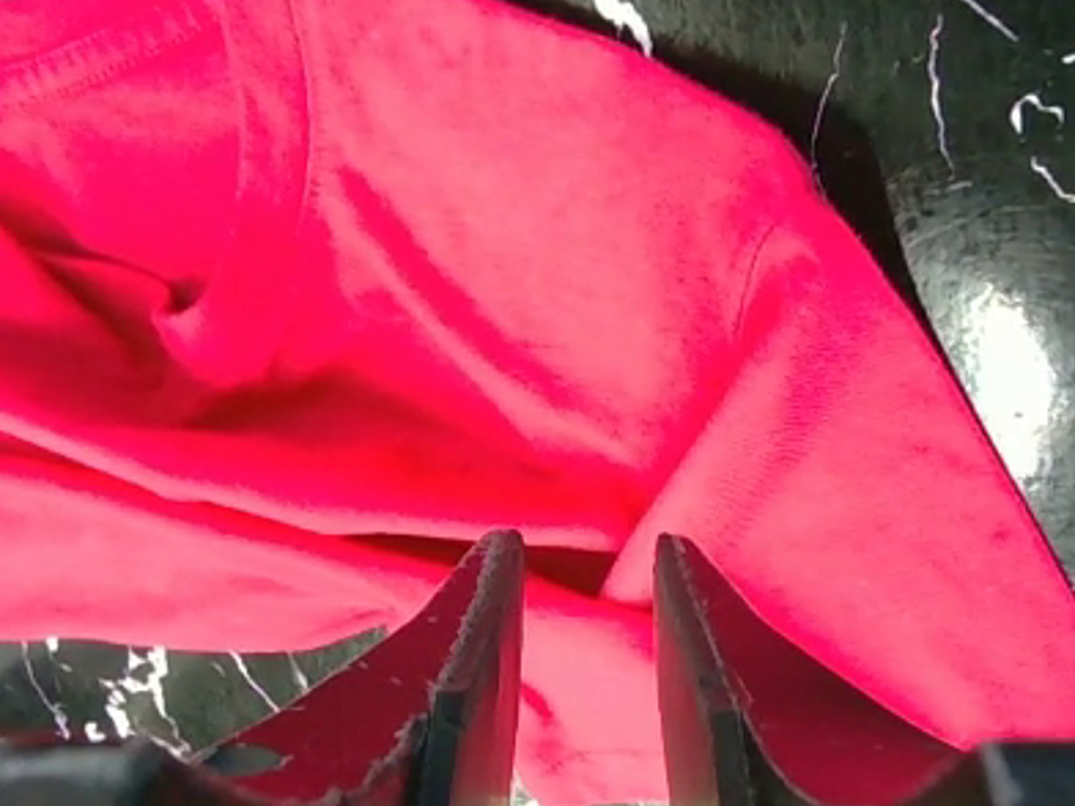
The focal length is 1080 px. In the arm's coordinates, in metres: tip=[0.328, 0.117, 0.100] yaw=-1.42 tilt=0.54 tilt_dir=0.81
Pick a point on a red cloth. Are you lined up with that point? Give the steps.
Red cloth: pixel (322, 267)
Where the gripper would land: (727, 347)
Gap right in the image ~ -0.096 m
Gap up in the image ~ 0.007 m
Image right, in the arm's axes = (cos(yaw), sin(yaw)) = (cos(-1.42), sin(-1.42)) = (0.150, -0.989)
Image up, in the arm's axes = (-sin(yaw), cos(yaw)) = (0.989, 0.150)
Move = gap right * image right + gap up * image up = -0.096 * (0.150, -0.989) + 0.007 * (0.989, 0.150) = (-0.007, 0.096) m
New position = tip + move = (0.328, 0.117) + (-0.007, 0.096) = (0.321, 0.213) m
Length of the move = sqrt((-0.007)**2 + 0.096**2) = 0.096 m
Lined up (within 0.02 m)? 0.096 >= 0.02, so no
